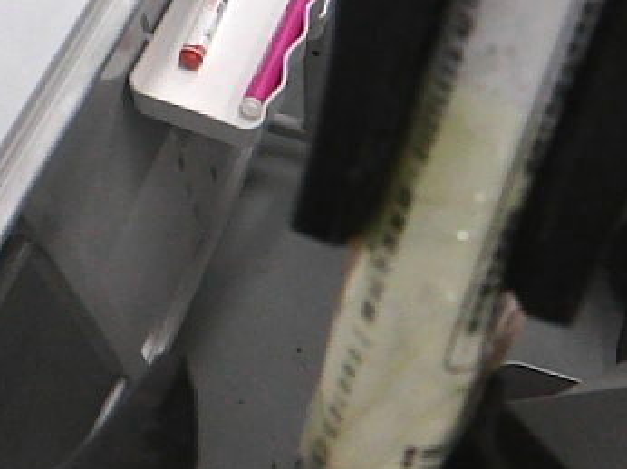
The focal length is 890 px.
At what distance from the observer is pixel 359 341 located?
0.304 ft

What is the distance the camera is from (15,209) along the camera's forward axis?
0.336 m

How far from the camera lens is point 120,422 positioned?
94 millimetres

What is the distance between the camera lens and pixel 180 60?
0.543m

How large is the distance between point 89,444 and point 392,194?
0.039 m

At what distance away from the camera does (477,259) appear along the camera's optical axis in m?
0.085

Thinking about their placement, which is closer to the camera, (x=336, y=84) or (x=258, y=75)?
(x=336, y=84)

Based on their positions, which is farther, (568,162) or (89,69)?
(89,69)

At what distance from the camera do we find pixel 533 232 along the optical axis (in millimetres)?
83

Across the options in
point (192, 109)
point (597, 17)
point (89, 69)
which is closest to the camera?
point (597, 17)

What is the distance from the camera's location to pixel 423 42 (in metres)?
0.081

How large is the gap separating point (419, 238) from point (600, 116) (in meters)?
0.020

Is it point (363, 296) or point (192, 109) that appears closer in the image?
point (363, 296)

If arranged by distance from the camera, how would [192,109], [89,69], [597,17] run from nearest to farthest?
1. [597,17]
2. [89,69]
3. [192,109]

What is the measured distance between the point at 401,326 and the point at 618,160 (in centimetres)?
2.6

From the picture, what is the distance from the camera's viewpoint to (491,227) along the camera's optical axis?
0.084m

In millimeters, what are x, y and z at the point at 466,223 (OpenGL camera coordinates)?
(14, 1, -84)

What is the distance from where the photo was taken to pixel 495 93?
0.080m

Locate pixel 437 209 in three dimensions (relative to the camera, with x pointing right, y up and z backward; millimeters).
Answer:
(12, 2, -85)

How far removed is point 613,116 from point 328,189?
0.089 ft

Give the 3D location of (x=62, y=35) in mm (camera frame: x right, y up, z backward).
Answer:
(-102, 81, -359)
